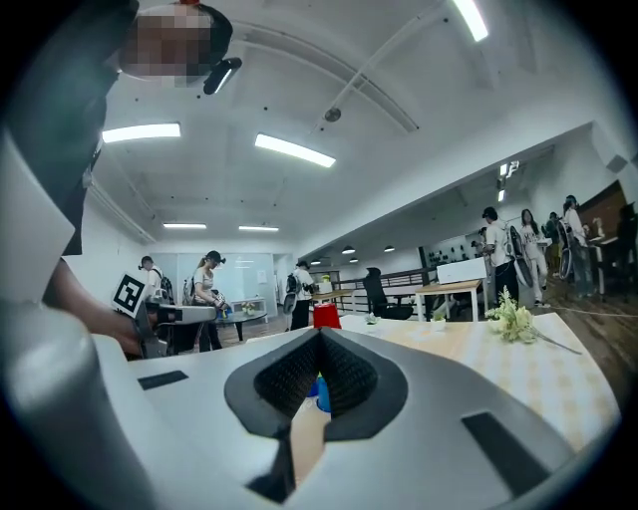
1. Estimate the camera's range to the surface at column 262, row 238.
5.43 m
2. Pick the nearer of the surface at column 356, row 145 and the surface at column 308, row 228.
The surface at column 356, row 145
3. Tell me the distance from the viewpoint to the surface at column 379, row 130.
2.29 m
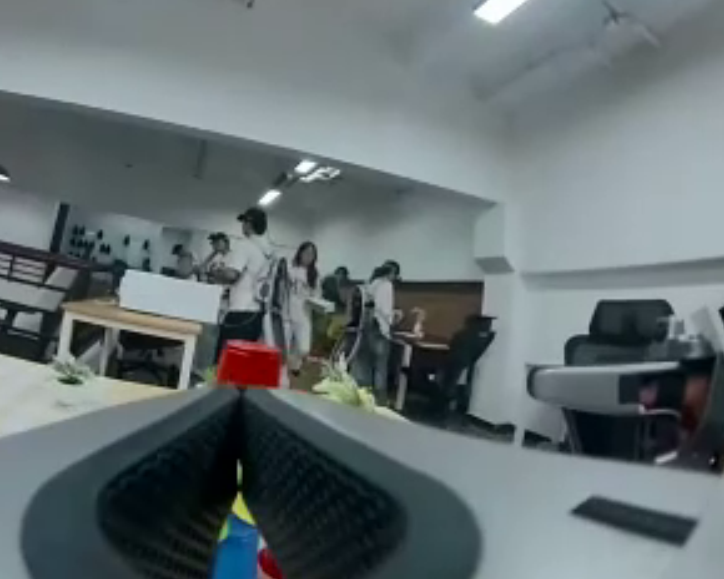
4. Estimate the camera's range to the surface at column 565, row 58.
2.96 m
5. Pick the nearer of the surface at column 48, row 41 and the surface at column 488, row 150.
The surface at column 48, row 41
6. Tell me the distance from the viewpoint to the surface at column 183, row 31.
2.34 m
